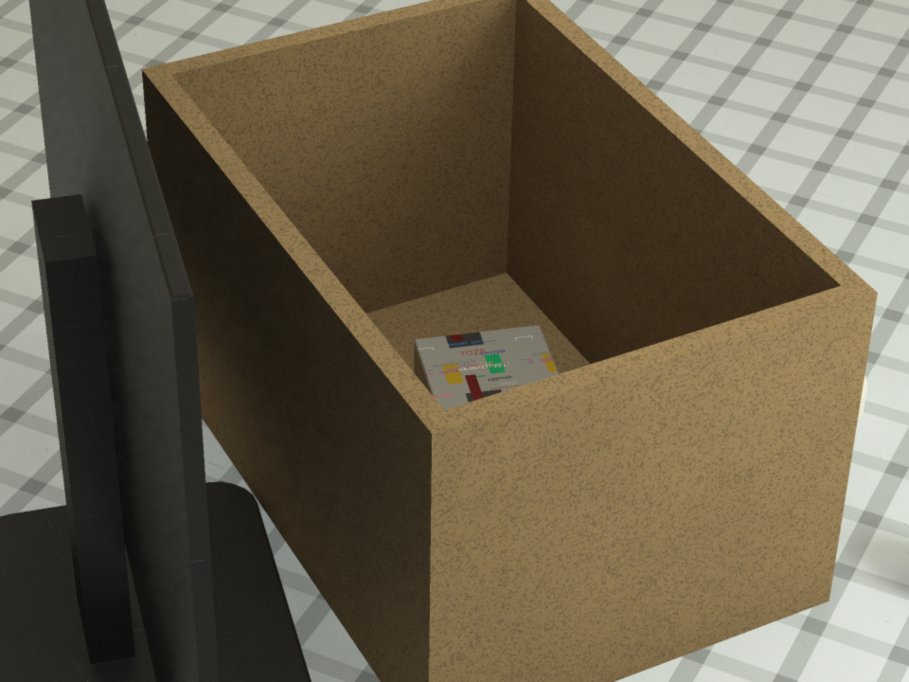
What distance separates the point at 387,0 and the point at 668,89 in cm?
26.0

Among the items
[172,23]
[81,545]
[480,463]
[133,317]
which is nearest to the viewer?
[133,317]

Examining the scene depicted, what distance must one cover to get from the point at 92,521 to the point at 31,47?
71.1 cm

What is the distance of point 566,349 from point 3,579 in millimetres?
406

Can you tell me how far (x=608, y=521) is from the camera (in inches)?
46.71

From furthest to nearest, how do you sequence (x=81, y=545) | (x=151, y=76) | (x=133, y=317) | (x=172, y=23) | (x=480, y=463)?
1. (x=172, y=23)
2. (x=151, y=76)
3. (x=81, y=545)
4. (x=480, y=463)
5. (x=133, y=317)

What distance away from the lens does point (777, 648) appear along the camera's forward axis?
1.29 metres

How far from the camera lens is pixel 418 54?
1430 millimetres

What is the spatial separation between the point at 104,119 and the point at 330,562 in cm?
39.9

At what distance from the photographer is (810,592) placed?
1306 millimetres

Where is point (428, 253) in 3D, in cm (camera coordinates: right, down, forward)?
(-1.7, -5.9, 152.7)

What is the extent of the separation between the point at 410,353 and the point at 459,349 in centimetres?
5.3

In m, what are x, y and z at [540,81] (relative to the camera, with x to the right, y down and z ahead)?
(0.054, -0.164, 1.444)

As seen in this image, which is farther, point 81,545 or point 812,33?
point 812,33

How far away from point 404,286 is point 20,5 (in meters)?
0.52

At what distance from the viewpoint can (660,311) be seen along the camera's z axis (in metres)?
1.38

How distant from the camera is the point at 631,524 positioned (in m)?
1.20

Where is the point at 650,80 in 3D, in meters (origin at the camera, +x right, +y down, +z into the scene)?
(0.153, -0.204, 1.786)

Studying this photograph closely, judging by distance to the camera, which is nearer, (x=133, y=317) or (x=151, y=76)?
(x=133, y=317)

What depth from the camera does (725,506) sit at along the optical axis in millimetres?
1226

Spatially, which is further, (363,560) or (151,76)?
(151,76)

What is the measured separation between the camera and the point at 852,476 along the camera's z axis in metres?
1.41

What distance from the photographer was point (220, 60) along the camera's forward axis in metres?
1.37
